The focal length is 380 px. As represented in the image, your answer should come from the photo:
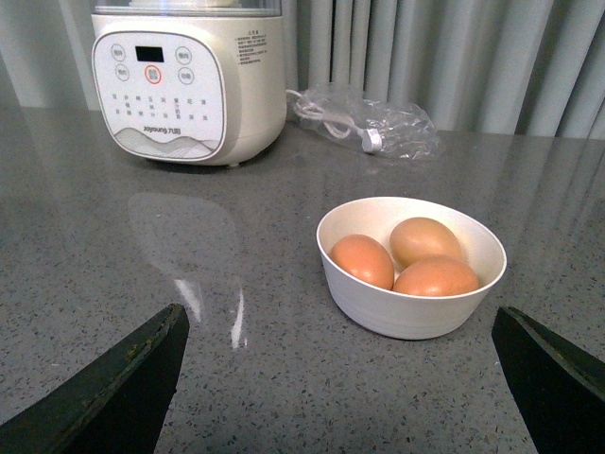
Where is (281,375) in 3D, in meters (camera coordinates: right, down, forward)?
(-0.012, 0.078, 0.205)

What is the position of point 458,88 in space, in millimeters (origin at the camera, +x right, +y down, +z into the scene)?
(252, -233, 606)

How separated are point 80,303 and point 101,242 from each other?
0.263ft

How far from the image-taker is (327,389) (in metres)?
0.198

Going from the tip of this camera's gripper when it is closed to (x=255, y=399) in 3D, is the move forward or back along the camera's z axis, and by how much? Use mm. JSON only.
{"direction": "forward", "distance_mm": 92}

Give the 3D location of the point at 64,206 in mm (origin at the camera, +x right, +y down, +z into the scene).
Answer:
(-240, -25, 376)

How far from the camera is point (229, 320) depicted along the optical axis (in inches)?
9.51

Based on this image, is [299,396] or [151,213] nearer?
[299,396]

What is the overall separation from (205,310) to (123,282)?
0.072m

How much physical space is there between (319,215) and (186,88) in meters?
0.187

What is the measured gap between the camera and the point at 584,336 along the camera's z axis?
234 millimetres

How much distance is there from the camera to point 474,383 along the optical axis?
202 millimetres

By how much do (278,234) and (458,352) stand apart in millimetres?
176

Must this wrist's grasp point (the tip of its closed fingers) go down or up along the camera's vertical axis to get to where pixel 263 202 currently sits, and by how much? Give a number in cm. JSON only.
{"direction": "up", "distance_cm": 5.2}

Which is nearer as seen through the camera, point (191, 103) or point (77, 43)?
point (191, 103)

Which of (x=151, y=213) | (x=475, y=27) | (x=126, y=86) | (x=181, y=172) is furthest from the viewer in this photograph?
(x=475, y=27)

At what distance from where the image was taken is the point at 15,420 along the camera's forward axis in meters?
0.061

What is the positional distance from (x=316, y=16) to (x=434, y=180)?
32.1cm

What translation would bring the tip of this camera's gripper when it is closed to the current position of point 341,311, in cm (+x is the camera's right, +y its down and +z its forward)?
(1.8, 3.0, 14.9)

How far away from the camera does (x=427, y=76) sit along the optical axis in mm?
621

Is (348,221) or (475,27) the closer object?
(348,221)

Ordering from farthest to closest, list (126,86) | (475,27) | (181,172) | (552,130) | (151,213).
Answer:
1. (552,130)
2. (475,27)
3. (181,172)
4. (126,86)
5. (151,213)

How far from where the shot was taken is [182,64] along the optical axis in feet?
1.213

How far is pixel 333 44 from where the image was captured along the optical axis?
1.945 ft

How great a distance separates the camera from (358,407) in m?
0.189

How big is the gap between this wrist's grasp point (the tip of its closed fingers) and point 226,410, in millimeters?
118

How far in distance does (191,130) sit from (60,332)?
0.807ft
